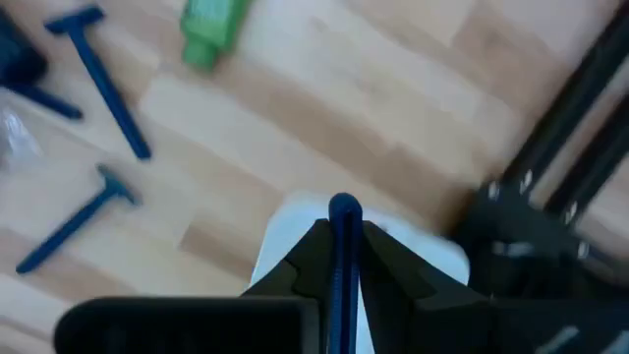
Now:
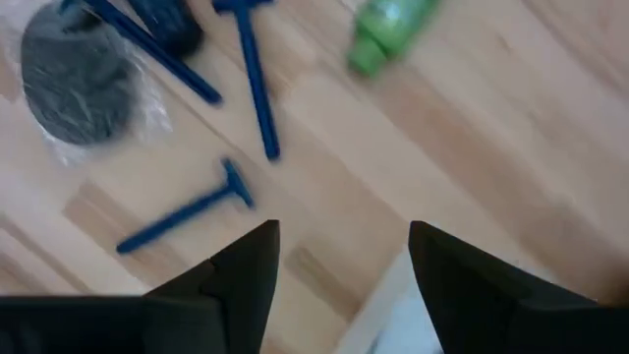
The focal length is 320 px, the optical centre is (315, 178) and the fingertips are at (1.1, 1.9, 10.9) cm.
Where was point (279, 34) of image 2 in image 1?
[120, 45]
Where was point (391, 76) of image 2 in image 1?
[229, 66]
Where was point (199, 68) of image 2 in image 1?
[52, 89]
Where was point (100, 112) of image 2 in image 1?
out of view
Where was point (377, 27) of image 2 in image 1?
[200, 28]
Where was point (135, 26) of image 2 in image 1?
out of view
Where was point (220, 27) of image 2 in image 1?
[61, 48]
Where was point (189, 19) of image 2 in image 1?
[23, 46]
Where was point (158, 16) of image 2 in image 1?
out of view
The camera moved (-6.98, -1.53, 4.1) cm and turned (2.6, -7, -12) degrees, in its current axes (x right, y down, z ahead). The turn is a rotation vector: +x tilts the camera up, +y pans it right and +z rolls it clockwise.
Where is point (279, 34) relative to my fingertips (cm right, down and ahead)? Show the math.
In image 1: (120, 45)
Lens distortion: small
With the camera's turn undone = (120, 45) rotated by (-2.6, 7, 12) degrees = (200, 38)
Shift in x = 200 − 279 = -79 px
Pixels from centre = 200 − 315 = -115 px
Depth = (focal length × move right − pixels from centre × move ahead) / shift = (320 × (-6.98) − (-115) × 4.1) / (-79) = (-2233.6 − (-471.5)) / (-79) = -1762.1 / (-79) = 22.3 cm
Right of the camera = (x − centre x) × depth / focal length = (279 − 315) × 22.3 / 320 = -2.5 cm
Down from the camera = (y − centre y) × depth / focal length = (34 − 178) × 22.3 / 320 = -10.0 cm
From the fingertips = (right, down, depth) − fingertips = (-2.5, -10.0, 22.3) − (1.1, 1.9, 10.9) = (-3.6, -11.9, 11.4) cm
Would the fingertips close on that exact spot? no
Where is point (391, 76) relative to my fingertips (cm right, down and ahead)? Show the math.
In image 1: (229, 66)
Lens distortion: small
With the camera's turn undone = (229, 66) rotated by (-2.6, 7, 12) degrees = (293, 73)
Shift in x = 293 − 391 = -98 px
Pixels from centre = 293 − 315 = -22 px
Depth = (focal length × move right − pixels from centre × move ahead) / shift = (320 × (-6.98) − (-22) × 4.1) / (-98) = (-2233.6 − (-90.2)) / (-98) = -2143.4 / (-98) = 21.9 cm
Right of the camera = (x − centre x) × depth / focal length = (391 − 315) × 21.9 / 320 = 5.2 cm
Down from the camera = (y − centre y) × depth / focal length = (76 − 178) × 21.9 / 320 = -7.0 cm
From the fingertips = (right, down, depth) − fingertips = (5.2, -7.0, 21.9) − (1.1, 1.9, 10.9) = (4.1, -8.9, 11.0) cm
Would the fingertips close on that exact spot? no
